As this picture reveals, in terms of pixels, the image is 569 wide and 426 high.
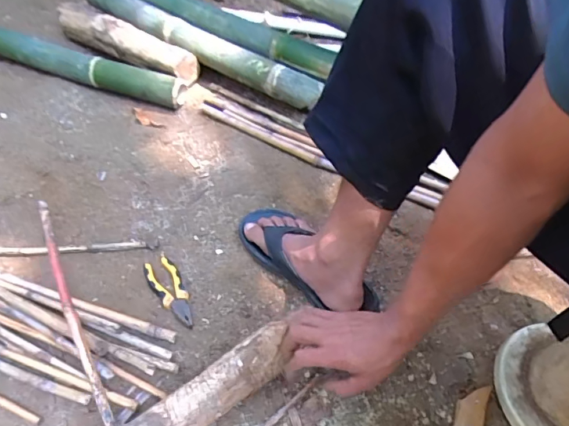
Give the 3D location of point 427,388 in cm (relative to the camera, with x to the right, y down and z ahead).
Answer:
(20.5, 25.5, 64.8)

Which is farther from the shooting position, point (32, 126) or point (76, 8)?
point (76, 8)

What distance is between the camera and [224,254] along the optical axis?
2.653 feet

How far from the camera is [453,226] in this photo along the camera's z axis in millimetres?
415

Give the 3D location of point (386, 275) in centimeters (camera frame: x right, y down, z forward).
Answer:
(16.9, 10.6, 76.0)

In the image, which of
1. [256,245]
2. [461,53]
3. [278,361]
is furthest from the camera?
[256,245]

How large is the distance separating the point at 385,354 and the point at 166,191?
0.546 metres

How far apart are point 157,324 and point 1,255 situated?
0.331m

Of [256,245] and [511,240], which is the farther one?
[256,245]

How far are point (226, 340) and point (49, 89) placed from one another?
0.756 m

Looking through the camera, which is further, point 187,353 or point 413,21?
point 187,353

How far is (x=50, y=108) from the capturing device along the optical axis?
101.6 centimetres

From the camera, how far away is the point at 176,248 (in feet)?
2.680

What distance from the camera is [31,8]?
1301mm

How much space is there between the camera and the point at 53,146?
37.00 inches

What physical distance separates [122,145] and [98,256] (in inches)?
10.18

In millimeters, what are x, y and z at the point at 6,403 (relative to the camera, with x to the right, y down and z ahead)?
(-390, 267, 607)

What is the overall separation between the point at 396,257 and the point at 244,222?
0.273m

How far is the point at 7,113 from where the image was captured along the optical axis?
3.308ft

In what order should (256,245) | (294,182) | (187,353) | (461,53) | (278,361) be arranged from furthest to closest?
1. (294,182)
2. (256,245)
3. (187,353)
4. (278,361)
5. (461,53)

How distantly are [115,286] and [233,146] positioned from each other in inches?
15.04

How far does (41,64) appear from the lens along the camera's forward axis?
1.089m

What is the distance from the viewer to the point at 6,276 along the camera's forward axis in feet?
2.369
